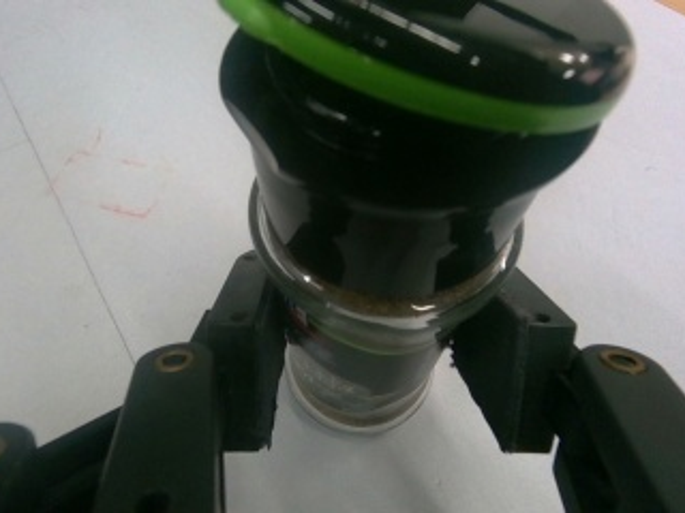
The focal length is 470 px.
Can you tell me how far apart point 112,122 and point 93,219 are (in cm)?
5.0

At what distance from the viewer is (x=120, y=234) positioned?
0.16 m

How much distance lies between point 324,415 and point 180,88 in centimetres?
15.6

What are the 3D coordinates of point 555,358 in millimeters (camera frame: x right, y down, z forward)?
(32, 15, 71)

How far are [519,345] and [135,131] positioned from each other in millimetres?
173

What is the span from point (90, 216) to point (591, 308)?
0.17 m

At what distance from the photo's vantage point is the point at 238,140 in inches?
7.33

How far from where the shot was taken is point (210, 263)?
0.510 feet

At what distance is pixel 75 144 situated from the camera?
0.18 metres

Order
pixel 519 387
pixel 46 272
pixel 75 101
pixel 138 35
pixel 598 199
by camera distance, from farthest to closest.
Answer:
pixel 138 35 → pixel 75 101 → pixel 598 199 → pixel 46 272 → pixel 519 387

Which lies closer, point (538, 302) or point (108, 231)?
point (538, 302)

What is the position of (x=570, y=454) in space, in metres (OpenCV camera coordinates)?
(0.032, 0.028, 0.067)

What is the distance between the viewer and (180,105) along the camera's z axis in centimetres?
19.6

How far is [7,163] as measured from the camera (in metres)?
0.18

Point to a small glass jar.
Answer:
(377, 321)

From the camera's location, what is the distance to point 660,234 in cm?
16.6

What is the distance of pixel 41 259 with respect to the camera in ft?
0.51

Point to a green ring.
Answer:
(409, 82)

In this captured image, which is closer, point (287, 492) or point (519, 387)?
point (519, 387)
